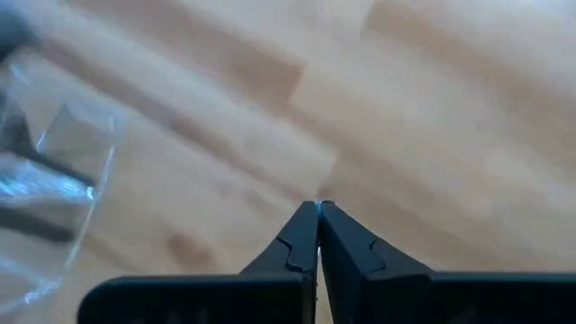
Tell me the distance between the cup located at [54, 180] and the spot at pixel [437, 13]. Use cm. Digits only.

28.6

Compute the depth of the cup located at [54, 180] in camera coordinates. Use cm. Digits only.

19.7

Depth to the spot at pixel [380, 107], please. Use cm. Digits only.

19.5

